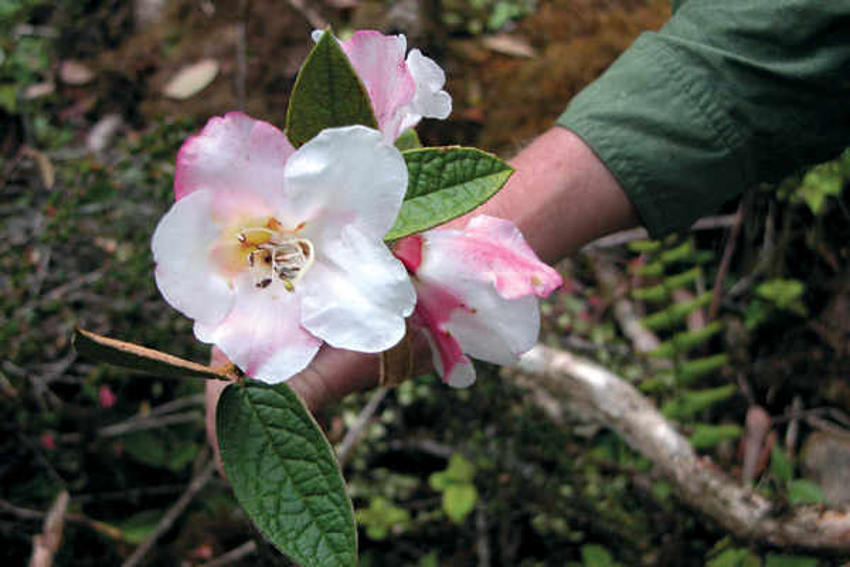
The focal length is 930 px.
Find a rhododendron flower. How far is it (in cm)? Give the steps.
Location: (285, 243)
Opposite edges: (183, 146), (393, 345)
Span in pixels = sqrt((393 - 183)^2 + (345 - 146)^2) = 289 px
Physical span ≈ 15.3 cm
Depth = focal length * physical span / span in pixels = 930 * 15.3 / 289 = 49.2 cm
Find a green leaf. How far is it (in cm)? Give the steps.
Location: (145, 357)
Opposite edges: (71, 342), (240, 376)
Span in pixels = sqrt((240 - 71)^2 + (376 - 342)^2) = 172 px
Physical span ≈ 9.1 cm
Depth = focal length * physical span / span in pixels = 930 * 9.1 / 172 = 49.2 cm
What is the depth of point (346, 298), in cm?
49.1
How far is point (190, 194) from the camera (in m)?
0.48
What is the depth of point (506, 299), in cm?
53.8
